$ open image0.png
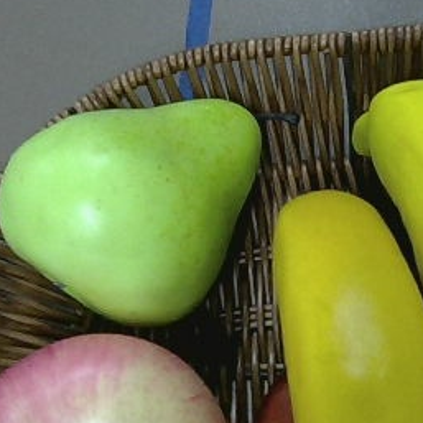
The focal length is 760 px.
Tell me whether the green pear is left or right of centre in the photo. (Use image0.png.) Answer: left
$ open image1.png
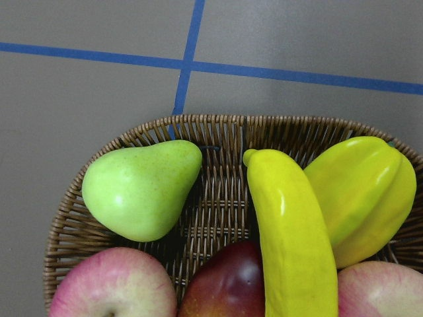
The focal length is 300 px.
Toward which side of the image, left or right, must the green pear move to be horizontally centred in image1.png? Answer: right
